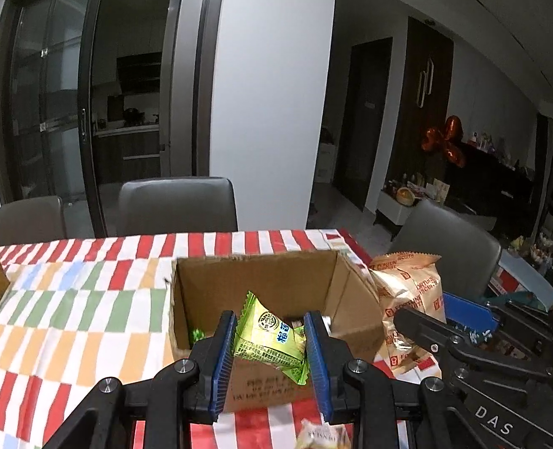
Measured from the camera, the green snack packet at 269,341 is 10.5 cm away.
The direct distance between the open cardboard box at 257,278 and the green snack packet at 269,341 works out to 24.4 cm.
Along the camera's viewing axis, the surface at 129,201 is 69.9 cm out.
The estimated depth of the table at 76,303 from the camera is 37.9 cm.
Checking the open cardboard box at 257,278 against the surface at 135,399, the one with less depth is the surface at 135,399.
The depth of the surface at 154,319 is 38.8 cm.
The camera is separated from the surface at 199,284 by 32.5 cm.
